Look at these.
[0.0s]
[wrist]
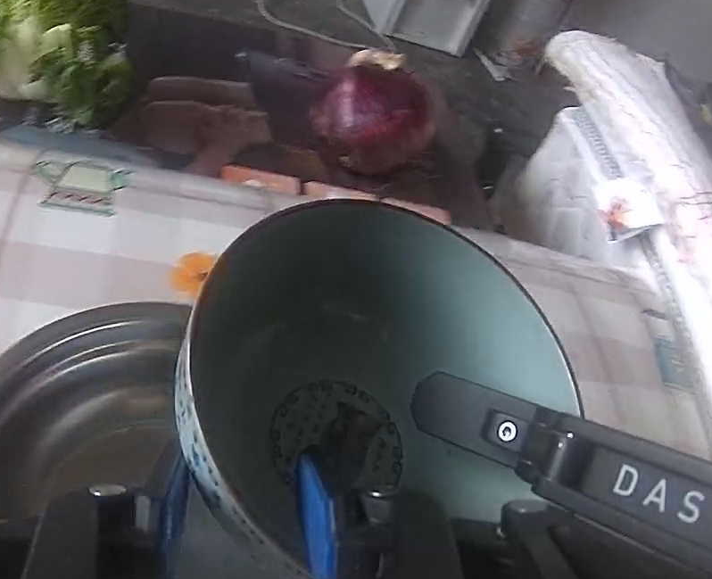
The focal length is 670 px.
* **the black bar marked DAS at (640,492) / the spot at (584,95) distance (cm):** 61
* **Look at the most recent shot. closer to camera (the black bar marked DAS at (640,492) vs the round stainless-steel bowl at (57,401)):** black bar marked DAS
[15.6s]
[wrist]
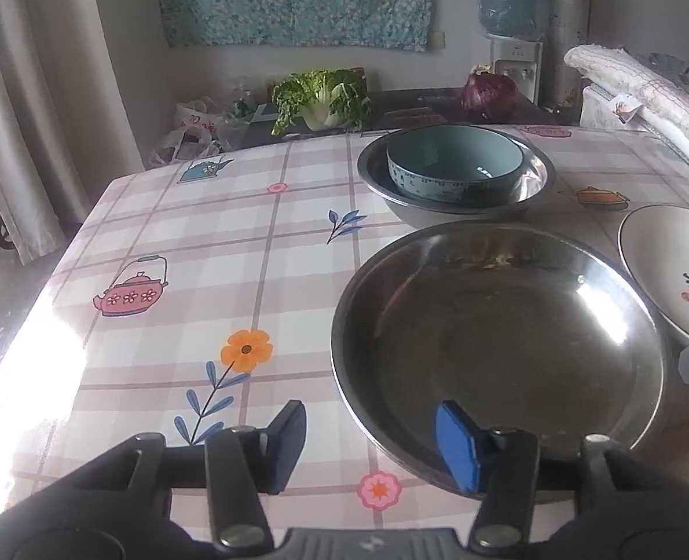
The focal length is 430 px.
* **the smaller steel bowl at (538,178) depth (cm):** 33
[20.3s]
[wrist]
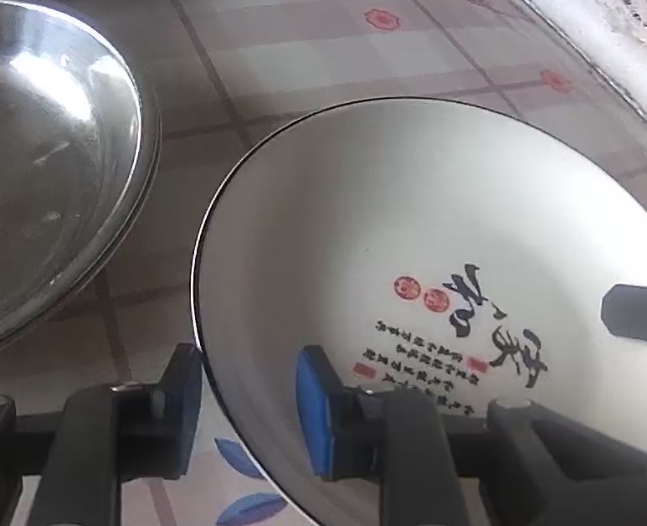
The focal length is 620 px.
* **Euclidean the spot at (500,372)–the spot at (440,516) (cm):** 14
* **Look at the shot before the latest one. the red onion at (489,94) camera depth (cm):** 61
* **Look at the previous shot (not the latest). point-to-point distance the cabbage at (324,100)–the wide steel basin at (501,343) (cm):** 51
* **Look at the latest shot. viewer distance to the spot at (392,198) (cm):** 23
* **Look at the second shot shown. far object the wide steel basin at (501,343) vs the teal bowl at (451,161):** teal bowl
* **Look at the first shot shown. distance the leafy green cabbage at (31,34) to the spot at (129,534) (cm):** 42
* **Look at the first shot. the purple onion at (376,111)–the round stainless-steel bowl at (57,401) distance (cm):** 34
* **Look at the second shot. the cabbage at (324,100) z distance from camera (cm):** 63
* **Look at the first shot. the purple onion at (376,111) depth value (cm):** 48
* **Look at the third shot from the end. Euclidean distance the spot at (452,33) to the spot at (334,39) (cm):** 37
